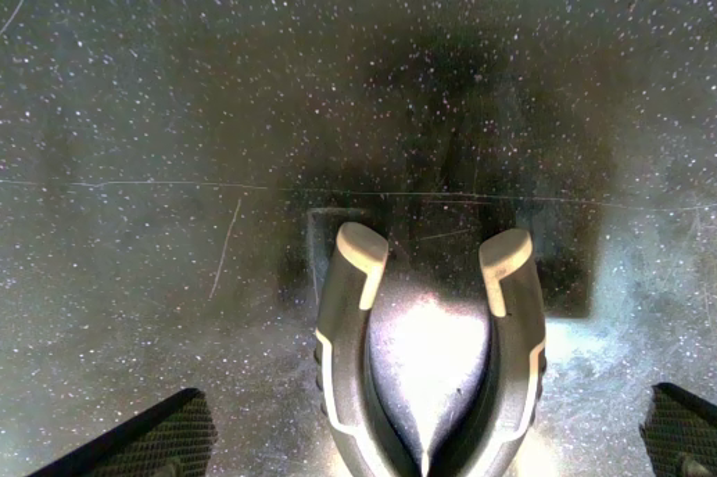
In a straight line, how far is the pliers at <459, 473> from the fingertips?
[a] 2.4 centimetres
[b] 3.7 centimetres
b
